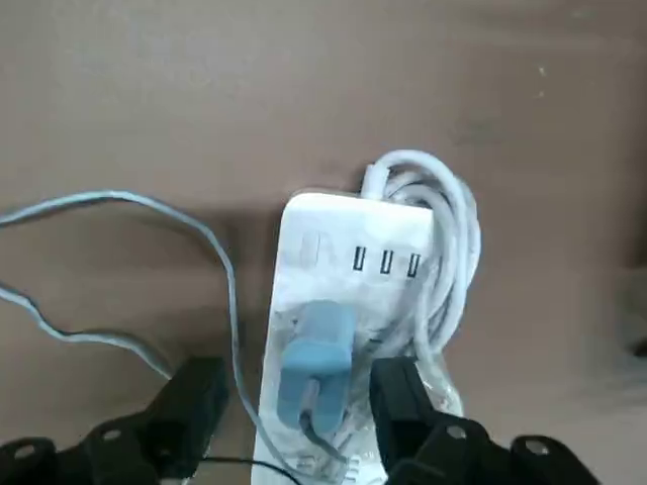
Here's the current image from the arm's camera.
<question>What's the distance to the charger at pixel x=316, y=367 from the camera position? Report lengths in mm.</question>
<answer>155 mm.</answer>
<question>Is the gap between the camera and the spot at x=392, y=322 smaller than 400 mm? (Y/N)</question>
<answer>Y.</answer>
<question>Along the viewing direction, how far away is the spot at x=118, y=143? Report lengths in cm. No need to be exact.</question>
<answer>18 cm.</answer>
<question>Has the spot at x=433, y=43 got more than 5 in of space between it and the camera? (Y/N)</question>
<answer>Y.</answer>
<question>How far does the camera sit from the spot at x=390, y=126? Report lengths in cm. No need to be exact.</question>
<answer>22 cm.</answer>
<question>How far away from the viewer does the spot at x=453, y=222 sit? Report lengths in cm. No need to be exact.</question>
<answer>18 cm.</answer>
